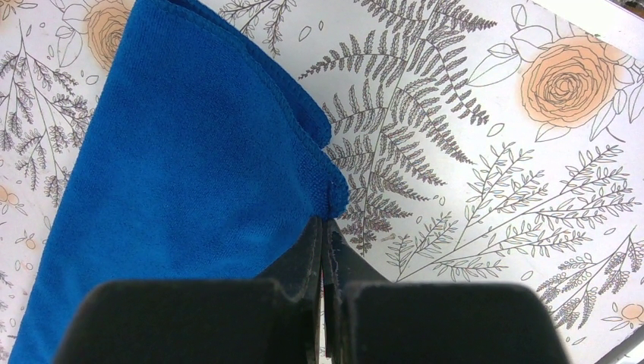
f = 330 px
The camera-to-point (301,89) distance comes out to 17.6 cm.
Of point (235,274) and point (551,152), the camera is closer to point (551,152).
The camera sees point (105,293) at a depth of 3.4 cm.
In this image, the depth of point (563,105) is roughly 15.8 cm.
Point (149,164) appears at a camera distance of 20.7 cm.
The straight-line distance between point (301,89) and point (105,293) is 15.6 cm.
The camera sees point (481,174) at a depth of 17.6 cm.
